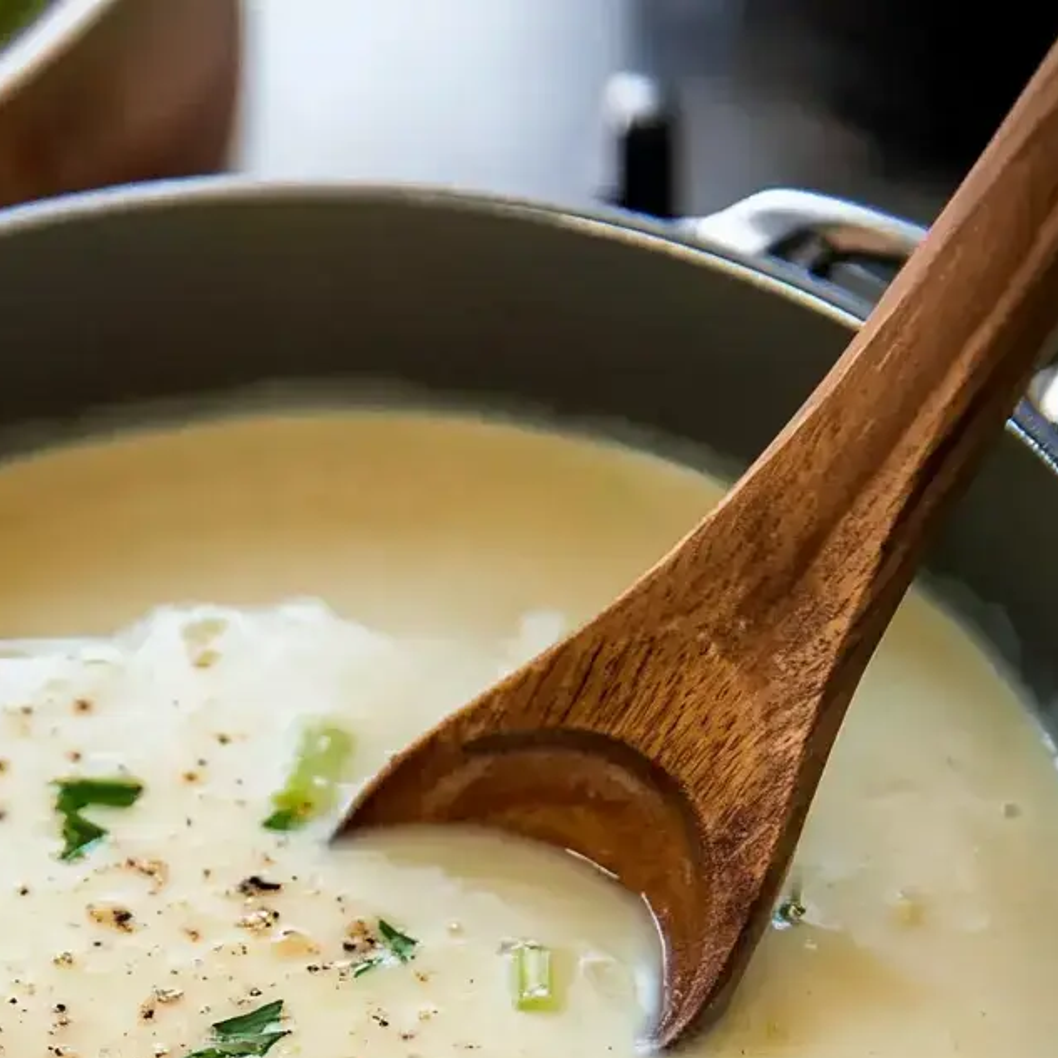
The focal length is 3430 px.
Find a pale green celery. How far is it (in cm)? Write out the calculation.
Pixel: (311, 776)
Edge pixels: (281, 831), (336, 726)
Span in the image = sqrt((336 - 281)^2 + (831 - 726)^2) = 119 px
Real span: about 1.6 cm
Distance = focal length * real span / span in the image = 3430 * 1.6 / 119 = 46.1 cm
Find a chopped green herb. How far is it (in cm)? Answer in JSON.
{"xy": [236, 1042], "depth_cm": 41.3}
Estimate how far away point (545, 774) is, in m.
0.434
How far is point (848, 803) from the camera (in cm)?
44.9
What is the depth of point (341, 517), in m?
0.500
